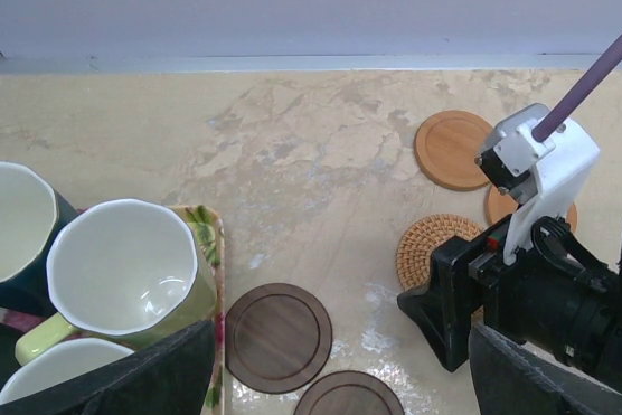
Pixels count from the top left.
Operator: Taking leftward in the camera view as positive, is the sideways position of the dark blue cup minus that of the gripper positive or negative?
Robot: positive
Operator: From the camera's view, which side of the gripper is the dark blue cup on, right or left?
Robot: left
